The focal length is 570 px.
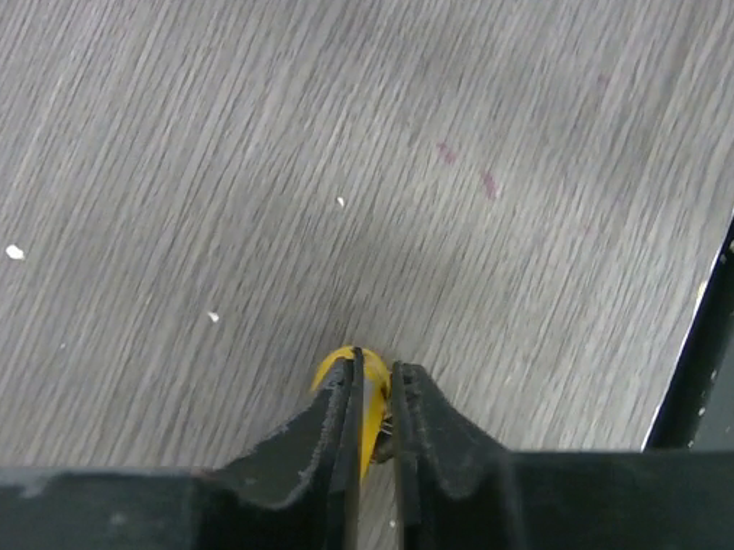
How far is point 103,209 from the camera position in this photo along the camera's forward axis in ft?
0.557

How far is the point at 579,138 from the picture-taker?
16.3 centimetres

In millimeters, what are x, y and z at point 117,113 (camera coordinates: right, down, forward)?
(-73, -47, 173)

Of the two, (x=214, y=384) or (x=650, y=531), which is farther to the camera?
(x=214, y=384)

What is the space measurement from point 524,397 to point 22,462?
0.144 meters

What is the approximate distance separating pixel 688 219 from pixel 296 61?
0.402 feet

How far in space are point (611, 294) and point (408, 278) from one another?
0.058 metres

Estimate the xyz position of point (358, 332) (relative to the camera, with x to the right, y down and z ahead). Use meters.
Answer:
(-0.002, 0.016, 0.161)

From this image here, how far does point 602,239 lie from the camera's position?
16.0cm

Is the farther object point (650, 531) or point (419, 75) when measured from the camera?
point (419, 75)

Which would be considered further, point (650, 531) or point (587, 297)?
point (587, 297)

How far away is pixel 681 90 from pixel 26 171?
193 millimetres

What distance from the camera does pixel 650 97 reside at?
16.3 centimetres

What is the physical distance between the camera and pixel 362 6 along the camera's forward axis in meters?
0.172

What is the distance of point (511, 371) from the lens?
15.7 cm

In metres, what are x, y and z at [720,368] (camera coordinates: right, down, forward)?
(0.100, 0.026, 0.153)

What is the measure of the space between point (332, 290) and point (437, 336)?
0.107 ft

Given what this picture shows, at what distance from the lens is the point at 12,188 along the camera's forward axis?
0.172 metres

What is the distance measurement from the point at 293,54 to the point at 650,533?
6.53 inches

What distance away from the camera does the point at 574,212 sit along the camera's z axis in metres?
0.161

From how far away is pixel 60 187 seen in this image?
17.1cm
